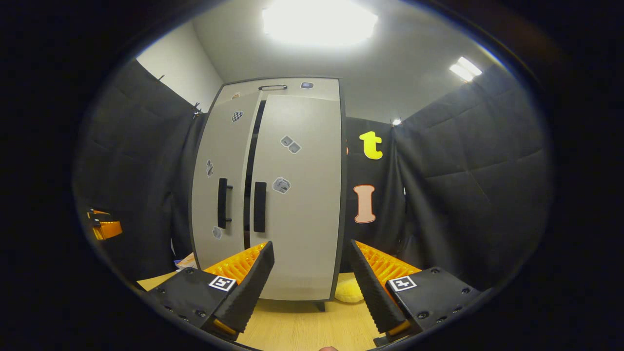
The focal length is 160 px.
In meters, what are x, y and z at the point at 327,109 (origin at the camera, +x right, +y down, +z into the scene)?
(0.053, -0.281, 0.504)

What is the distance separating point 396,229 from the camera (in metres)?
1.089

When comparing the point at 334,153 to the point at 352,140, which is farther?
the point at 352,140

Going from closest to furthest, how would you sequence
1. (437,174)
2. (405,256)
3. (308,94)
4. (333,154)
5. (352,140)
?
(333,154) → (308,94) → (437,174) → (405,256) → (352,140)

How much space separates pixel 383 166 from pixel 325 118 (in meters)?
0.977

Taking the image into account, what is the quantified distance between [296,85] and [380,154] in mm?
1007

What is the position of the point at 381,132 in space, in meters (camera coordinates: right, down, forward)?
(0.665, -0.511, 1.339)

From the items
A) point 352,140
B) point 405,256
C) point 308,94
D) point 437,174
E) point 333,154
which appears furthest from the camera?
point 352,140

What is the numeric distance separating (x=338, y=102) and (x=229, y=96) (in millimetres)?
506

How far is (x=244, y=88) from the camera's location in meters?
0.574

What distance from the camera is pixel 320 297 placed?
1.302ft

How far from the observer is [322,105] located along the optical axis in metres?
0.505

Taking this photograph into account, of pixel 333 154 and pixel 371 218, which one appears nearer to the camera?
pixel 333 154

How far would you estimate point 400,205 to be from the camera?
43.83 inches

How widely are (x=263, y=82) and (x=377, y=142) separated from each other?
43.52 inches

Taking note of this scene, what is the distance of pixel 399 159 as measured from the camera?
1.217 meters

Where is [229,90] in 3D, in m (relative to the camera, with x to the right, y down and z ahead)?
(-0.418, -0.504, 0.578)

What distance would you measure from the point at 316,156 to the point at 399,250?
3.841ft

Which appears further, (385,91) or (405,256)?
(385,91)

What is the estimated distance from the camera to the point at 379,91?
1403 millimetres

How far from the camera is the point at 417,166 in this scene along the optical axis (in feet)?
3.182

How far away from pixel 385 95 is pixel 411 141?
2.662ft

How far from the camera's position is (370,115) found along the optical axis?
1.381 m
